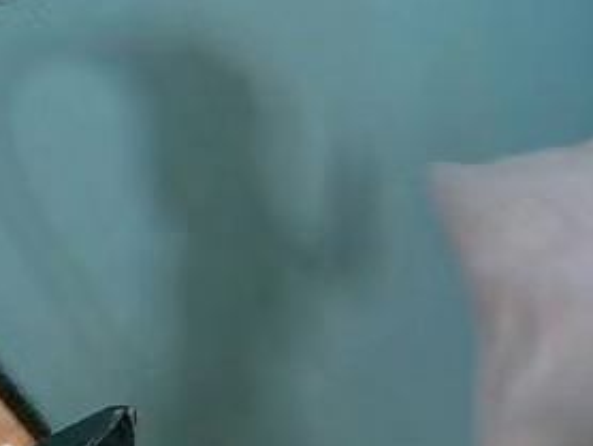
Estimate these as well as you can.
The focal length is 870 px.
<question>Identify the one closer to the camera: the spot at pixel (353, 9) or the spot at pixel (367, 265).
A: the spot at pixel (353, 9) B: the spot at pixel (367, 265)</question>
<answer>A</answer>
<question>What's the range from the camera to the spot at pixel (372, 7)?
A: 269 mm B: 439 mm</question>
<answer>B</answer>
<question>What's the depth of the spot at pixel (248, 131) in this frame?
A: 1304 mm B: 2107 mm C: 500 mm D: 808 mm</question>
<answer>C</answer>
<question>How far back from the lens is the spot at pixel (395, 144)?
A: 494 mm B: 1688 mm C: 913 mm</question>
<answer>A</answer>
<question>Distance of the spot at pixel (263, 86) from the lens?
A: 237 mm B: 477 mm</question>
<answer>B</answer>
